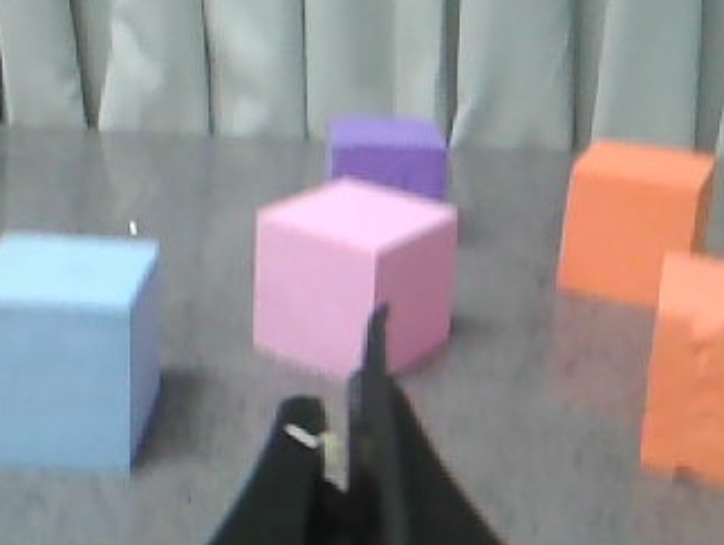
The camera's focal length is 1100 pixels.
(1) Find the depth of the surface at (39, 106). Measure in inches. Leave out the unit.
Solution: 30.4
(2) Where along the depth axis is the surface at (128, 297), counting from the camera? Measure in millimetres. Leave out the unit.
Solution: 364
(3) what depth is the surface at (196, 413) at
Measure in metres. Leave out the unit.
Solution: 0.419
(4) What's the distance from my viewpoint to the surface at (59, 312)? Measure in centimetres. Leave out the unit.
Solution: 35.8
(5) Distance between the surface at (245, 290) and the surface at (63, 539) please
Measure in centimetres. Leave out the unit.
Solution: 20.0
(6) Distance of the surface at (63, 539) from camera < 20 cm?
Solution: No.
